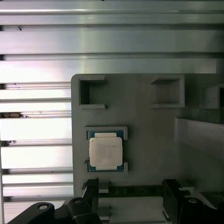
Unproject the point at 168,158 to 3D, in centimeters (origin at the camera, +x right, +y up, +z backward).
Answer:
(7.9, -6.6, -25.3)

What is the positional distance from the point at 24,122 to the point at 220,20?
0.31 metres

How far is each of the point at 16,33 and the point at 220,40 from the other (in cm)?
28.2

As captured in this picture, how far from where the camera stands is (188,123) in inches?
8.21

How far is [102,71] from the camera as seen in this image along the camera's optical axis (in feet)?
0.84

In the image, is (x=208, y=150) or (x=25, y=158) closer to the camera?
(x=208, y=150)

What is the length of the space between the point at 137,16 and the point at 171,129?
0.536ft

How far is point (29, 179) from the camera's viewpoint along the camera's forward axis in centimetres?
26.5

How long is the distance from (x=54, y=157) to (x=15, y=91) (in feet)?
0.35

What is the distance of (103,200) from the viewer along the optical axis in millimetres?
256

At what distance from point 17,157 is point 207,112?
0.899 ft

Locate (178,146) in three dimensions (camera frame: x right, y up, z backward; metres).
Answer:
(0.093, -0.049, -0.252)

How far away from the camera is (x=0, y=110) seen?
10.30 inches

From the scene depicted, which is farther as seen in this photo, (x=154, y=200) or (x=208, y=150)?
(x=154, y=200)

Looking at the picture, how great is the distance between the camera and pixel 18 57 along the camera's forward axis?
260mm

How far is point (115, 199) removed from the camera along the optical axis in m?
0.26

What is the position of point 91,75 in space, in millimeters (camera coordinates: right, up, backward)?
(-24, 42, -214)

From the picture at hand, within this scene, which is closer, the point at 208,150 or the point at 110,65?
the point at 208,150

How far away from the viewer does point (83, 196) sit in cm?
11.4

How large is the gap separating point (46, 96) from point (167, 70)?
0.562 feet

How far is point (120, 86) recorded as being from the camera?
25.1cm
